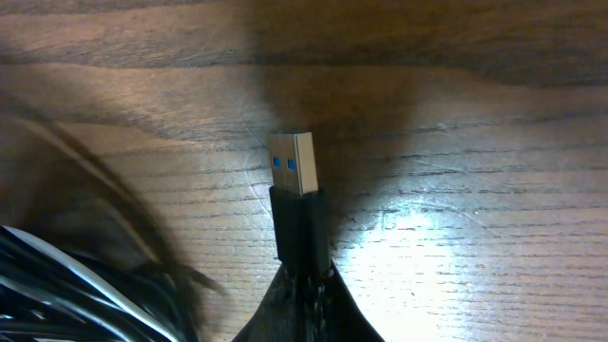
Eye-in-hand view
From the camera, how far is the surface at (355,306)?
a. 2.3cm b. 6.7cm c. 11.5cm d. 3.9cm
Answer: b. 6.7cm
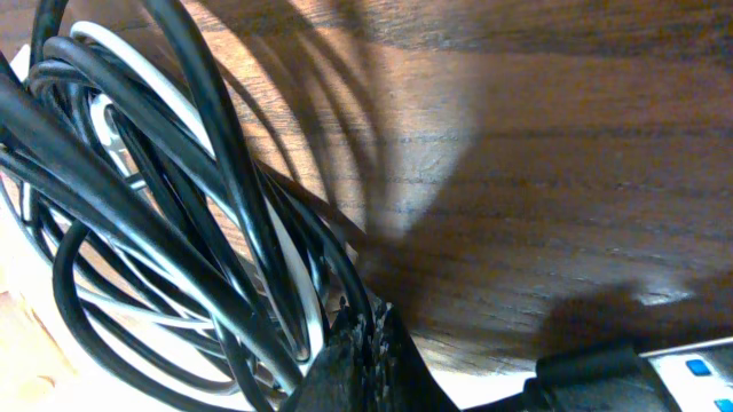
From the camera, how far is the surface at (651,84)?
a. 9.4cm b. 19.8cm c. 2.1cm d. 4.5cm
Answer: d. 4.5cm
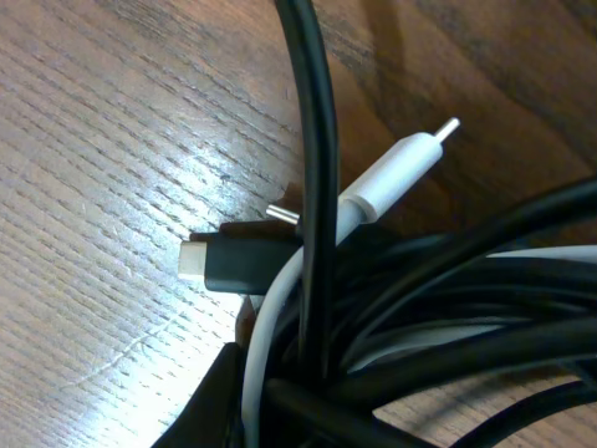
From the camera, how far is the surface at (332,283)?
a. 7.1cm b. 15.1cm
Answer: a. 7.1cm
